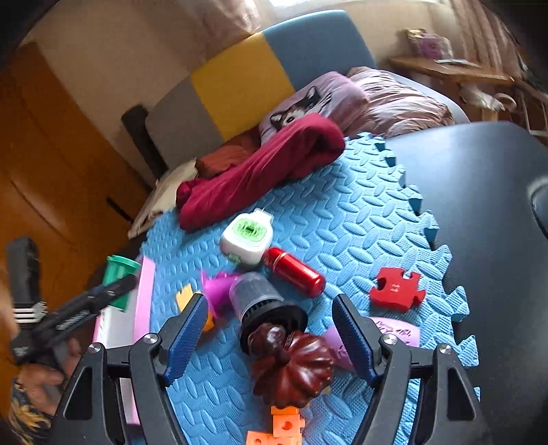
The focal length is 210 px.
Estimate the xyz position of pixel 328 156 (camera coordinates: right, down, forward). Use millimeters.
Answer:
(85, -119, 277)

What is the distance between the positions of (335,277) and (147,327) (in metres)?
0.274

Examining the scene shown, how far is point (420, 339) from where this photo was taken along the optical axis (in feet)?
0.393

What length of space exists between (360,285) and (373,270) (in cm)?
1.9

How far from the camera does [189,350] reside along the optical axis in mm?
78

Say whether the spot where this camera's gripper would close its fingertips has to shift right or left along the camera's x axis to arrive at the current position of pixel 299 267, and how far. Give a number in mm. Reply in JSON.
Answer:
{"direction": "right", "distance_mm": 27}

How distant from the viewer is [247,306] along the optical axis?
156 mm

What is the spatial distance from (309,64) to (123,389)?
1073 mm

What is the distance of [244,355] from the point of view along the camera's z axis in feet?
0.604

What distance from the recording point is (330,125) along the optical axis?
24.3cm

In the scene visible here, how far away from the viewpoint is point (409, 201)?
20.2cm

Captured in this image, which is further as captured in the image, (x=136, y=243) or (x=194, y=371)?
(x=136, y=243)

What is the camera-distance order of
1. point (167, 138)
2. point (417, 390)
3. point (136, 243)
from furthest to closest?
point (167, 138) > point (136, 243) > point (417, 390)

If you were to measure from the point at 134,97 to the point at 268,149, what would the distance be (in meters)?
1.265

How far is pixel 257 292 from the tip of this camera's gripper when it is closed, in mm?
40

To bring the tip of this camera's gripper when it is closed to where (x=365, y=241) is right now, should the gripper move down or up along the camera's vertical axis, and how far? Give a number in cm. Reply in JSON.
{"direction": "up", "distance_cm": 3.4}

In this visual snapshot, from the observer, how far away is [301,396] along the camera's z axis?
3.95 inches

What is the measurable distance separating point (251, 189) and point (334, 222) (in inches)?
5.60

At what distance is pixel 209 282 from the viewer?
20.5 cm

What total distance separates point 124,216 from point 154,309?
1.199 meters

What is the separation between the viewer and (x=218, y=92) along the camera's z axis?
72.4cm

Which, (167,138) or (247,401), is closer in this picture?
(247,401)

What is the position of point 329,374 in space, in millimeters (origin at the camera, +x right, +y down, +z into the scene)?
(38, 85, 108)

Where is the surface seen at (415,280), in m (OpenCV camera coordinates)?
(0.117, 0.033, 0.137)

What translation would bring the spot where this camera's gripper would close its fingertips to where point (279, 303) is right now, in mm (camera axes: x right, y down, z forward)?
(6, 11, 21)

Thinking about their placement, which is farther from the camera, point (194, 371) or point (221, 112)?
point (221, 112)

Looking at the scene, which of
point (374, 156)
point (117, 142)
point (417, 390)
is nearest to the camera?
point (417, 390)
